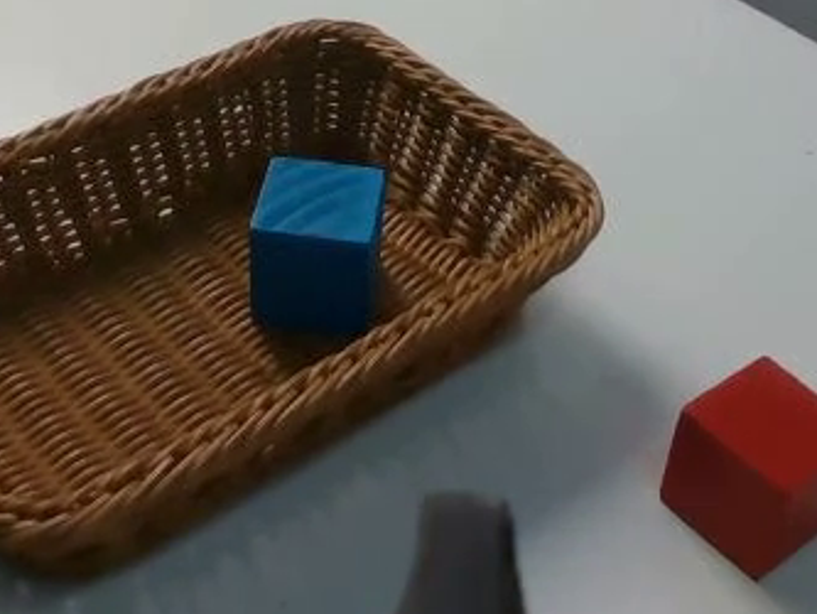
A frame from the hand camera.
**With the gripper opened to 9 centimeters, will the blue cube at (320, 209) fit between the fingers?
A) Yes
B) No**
A)

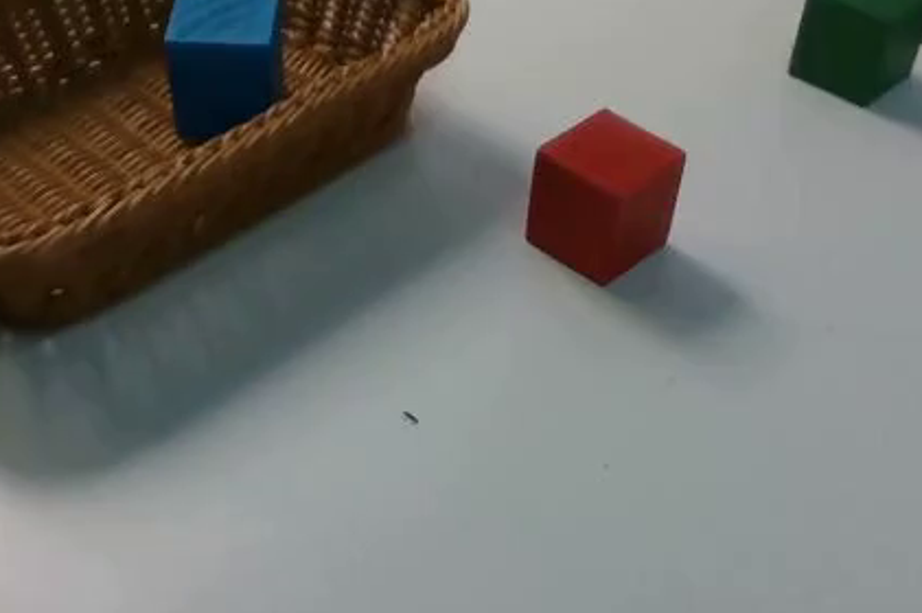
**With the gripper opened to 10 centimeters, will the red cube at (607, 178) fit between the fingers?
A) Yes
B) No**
A)

